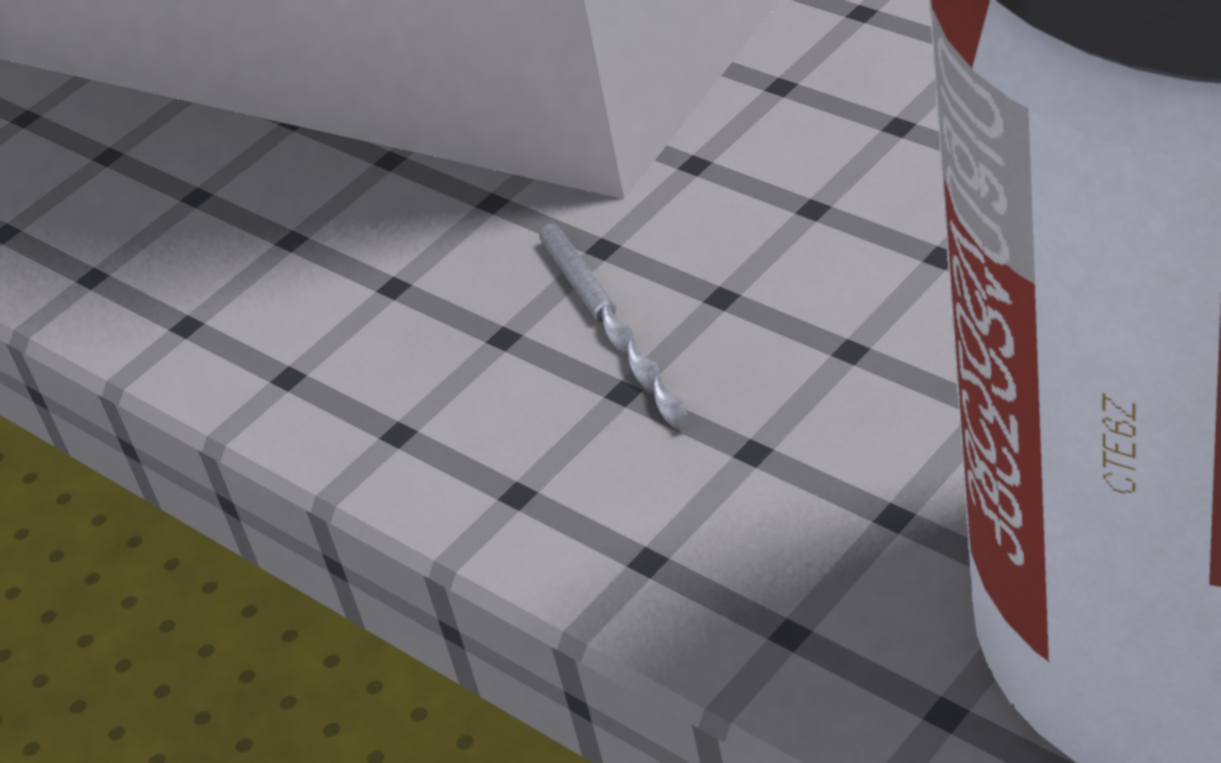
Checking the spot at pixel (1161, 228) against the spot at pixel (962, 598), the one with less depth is the spot at pixel (1161, 228).
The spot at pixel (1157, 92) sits 19.8 centimeters from the camera.
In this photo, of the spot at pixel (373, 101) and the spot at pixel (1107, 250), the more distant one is the spot at pixel (373, 101).
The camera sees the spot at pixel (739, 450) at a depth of 32.7 centimeters.
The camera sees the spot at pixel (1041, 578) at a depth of 25.2 centimeters.
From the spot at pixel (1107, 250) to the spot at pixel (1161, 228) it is 0.7 centimeters.
